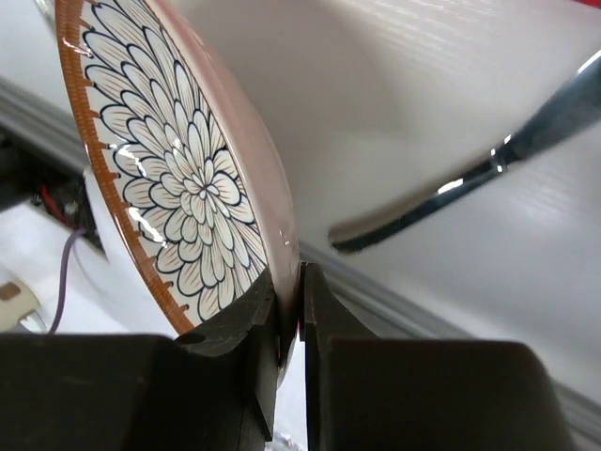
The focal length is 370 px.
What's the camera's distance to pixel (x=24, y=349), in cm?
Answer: Roughly 3.3 centimeters
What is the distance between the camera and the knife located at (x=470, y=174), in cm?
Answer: Roughly 16.9 centimeters
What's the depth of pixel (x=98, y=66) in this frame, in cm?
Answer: Roughly 19.7 centimeters
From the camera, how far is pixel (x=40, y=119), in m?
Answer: Roughly 0.342 meters
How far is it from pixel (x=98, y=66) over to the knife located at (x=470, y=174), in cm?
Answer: Roughly 20.0 centimeters
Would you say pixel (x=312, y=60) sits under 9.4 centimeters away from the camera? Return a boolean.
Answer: False
